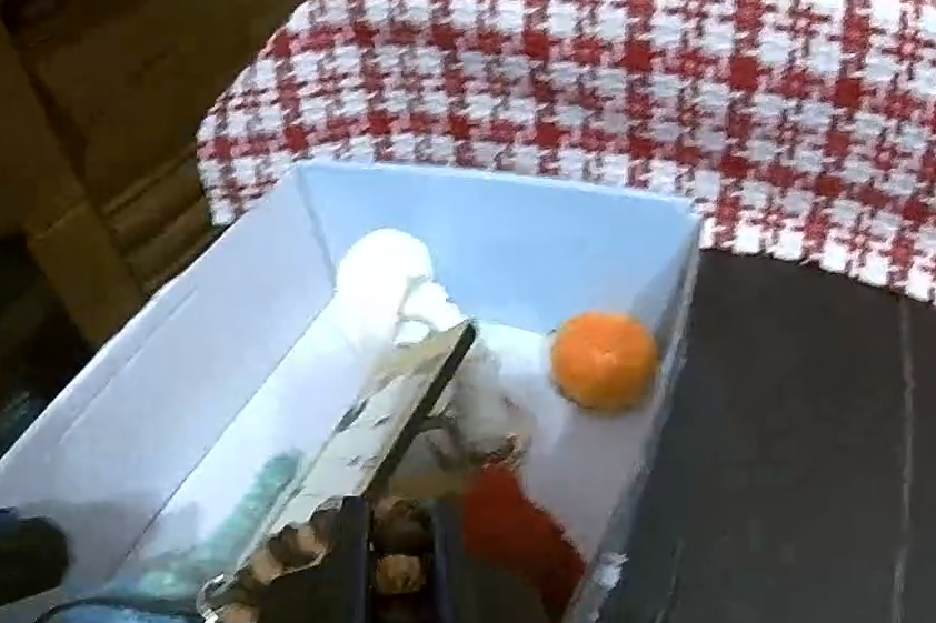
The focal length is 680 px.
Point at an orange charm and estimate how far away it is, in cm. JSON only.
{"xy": [605, 355], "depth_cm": 20.6}
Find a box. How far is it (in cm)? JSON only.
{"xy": [240, 365], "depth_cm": 25.0}
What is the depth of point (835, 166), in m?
0.22
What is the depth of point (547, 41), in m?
0.24
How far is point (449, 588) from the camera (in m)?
0.10
